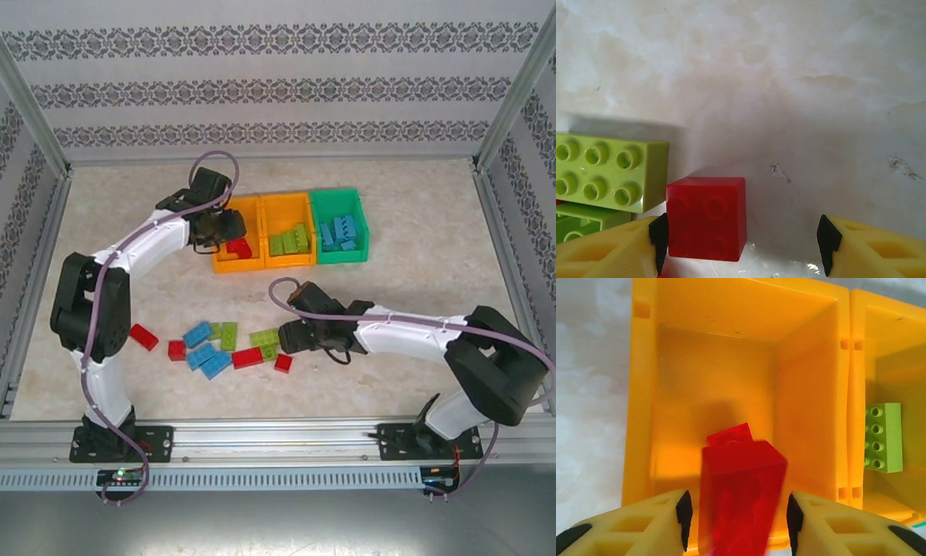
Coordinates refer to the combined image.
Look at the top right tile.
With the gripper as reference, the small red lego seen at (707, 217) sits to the left.
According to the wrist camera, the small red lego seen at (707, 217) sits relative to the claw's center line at 4mm up.
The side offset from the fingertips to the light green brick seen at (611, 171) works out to 60mm to the left.
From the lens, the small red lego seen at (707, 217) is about 93mm away.
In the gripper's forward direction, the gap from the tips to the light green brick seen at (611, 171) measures 20mm.
